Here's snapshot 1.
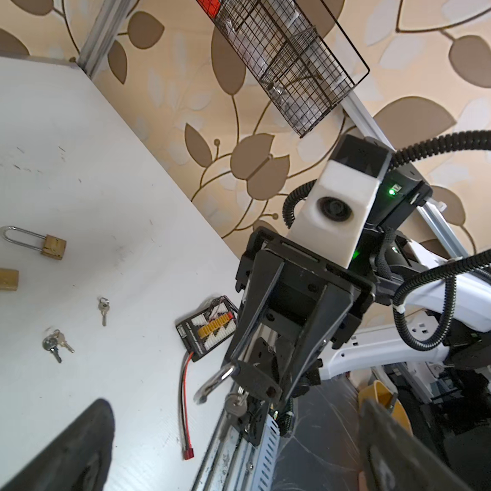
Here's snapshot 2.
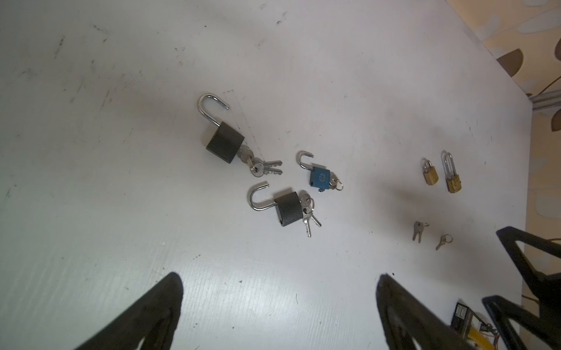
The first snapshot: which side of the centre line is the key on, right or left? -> left
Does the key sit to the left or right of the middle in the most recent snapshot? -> right
